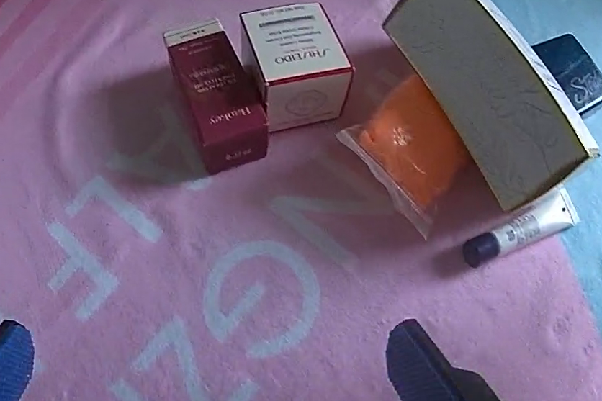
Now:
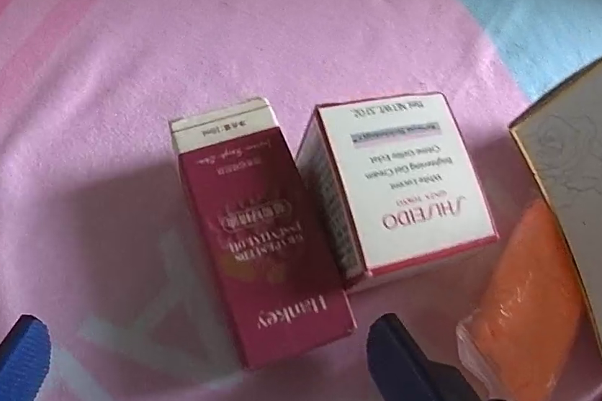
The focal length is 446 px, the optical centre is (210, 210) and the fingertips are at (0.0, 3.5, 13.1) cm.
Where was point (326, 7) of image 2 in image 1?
out of view
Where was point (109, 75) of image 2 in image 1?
[129, 25]
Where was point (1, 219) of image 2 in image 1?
[60, 107]
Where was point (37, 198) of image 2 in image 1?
[84, 94]
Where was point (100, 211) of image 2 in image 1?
[123, 97]
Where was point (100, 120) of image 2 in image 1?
[123, 50]
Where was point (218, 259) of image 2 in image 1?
[189, 95]
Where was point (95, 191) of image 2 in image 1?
[120, 87]
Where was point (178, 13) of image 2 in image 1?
out of view
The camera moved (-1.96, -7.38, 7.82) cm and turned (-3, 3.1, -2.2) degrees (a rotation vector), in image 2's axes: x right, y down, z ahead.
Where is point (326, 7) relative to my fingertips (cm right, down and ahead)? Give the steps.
In image 1: out of view, so can't triangulate
Depth ≈ 16.9 cm
Right of the camera ≈ 4.9 cm
Down from the camera ≈ -8.5 cm
Offset = (right, down, depth) - fingertips = (4.9, -8.5, 16.9) - (0.0, 3.5, 13.1) = (4.9, -12.0, 3.8) cm
Between the fingers? no
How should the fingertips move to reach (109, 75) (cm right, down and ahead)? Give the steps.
In image 1: (129, 25)
Lens distortion: too large to triangulate
Depth ≈ 16.0 cm
Right of the camera ≈ -3.8 cm
Down from the camera ≈ -5.1 cm
Offset = (right, down, depth) - fingertips = (-3.8, -5.1, 16.0) - (0.0, 3.5, 13.1) = (-3.8, -8.6, 2.9) cm
Between the fingers? no
